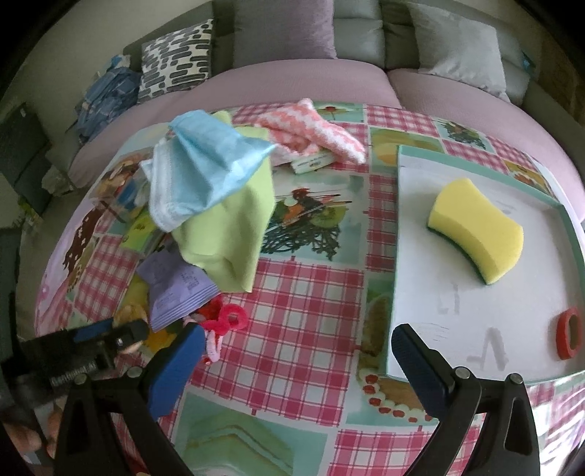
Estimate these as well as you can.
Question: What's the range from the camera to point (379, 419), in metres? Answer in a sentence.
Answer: The depth of point (379, 419) is 0.119 metres.

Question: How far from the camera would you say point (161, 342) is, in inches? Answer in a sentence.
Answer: Looking through the camera, point (161, 342) is about 6.6 inches away.

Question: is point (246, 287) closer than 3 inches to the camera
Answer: No.

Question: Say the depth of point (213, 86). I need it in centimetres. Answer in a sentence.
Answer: Point (213, 86) sits 54.0 centimetres from the camera.

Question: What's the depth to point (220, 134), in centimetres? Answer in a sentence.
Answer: The range from the camera to point (220, 134) is 11.1 centimetres.

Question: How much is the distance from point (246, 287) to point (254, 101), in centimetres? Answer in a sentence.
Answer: Point (254, 101) lies at a distance from point (246, 287) of about 43.9 centimetres.

